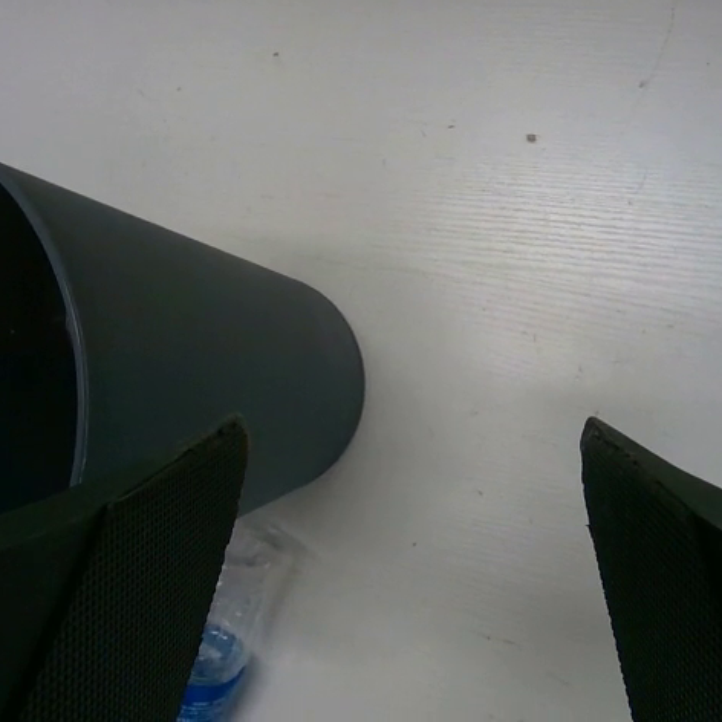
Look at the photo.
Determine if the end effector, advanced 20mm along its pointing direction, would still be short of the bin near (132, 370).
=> Yes.
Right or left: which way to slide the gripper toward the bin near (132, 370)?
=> left
